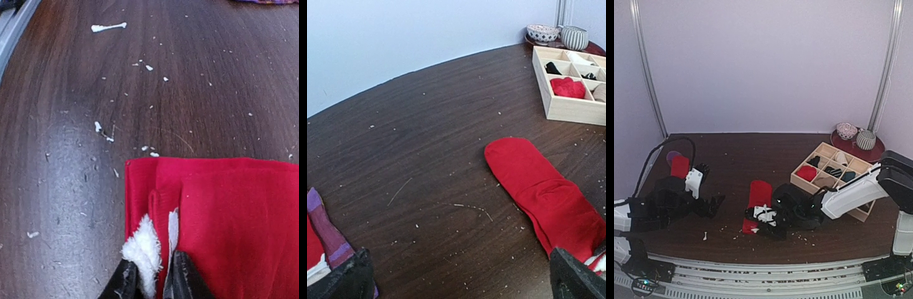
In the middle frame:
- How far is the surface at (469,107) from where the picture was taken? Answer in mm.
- About 406 mm from the camera.
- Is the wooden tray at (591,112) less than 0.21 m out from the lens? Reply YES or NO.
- NO.
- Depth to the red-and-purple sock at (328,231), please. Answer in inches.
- Looks like 9.3 in.
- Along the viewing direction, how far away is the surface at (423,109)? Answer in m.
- Its depth is about 0.417 m.
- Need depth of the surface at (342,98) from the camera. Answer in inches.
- 19.6 in, roughly.
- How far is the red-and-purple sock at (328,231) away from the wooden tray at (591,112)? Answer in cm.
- My estimate is 47.3 cm.
